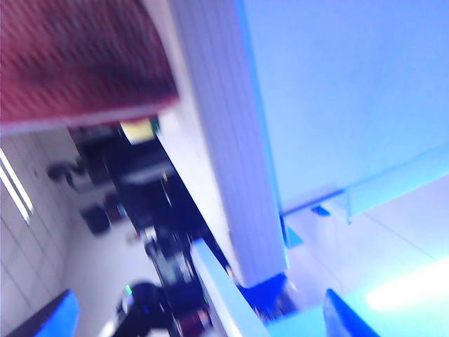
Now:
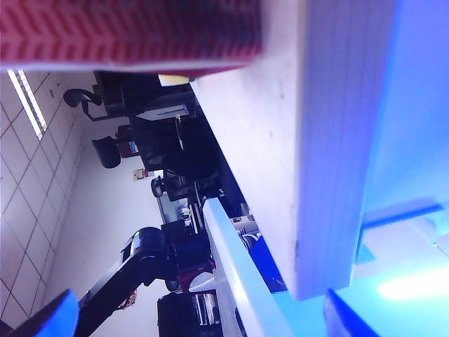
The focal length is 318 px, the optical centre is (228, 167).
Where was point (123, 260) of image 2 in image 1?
[120, 321]
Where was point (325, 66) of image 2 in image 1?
[210, 101]
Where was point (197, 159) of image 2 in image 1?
[187, 212]
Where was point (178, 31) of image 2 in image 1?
[113, 94]
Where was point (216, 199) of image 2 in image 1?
[201, 239]
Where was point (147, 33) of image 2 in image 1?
[91, 98]
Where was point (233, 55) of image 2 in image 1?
[157, 104]
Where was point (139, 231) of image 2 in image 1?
[132, 289]
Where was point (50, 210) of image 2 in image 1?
[44, 293]
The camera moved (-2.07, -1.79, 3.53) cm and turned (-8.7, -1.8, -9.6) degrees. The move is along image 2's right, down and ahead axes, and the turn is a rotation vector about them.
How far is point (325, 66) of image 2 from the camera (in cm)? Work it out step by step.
In image 1: (210, 101)
Lens distortion: small
With the camera's turn undone = (210, 101) rotated by (8.7, 1.8, 9.6) degrees = (235, 48)
Parallax in x = 235 - 325 = -90 px
Pixels from centre = 235 - 228 = 7 px
Depth = (focal length * move right - pixels from centre * move ahead) / parallax = (318 * (-2.07) - 7 * 3.53) / (-90) = (-658.26 - 24.71) / (-90) = -682.97 / (-90) = 7.6 cm
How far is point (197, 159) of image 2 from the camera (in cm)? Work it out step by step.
In image 1: (187, 212)
Lens distortion: small
With the camera's turn undone = (187, 212) rotated by (8.7, 1.8, 9.6) degrees = (195, 157)
Parallax in x = 195 - 197 = -2 px, too small to triangulate
Depth by eye: about 225.6 cm
